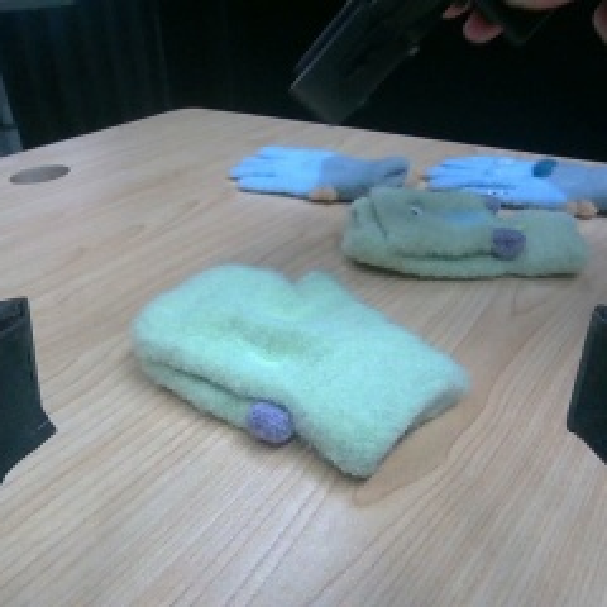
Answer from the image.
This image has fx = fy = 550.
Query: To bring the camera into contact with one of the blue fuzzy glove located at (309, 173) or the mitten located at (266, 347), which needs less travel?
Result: the mitten
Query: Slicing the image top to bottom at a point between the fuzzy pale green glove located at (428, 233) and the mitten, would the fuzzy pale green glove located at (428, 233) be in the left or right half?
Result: right
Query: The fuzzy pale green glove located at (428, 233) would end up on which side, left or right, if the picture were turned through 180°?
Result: left
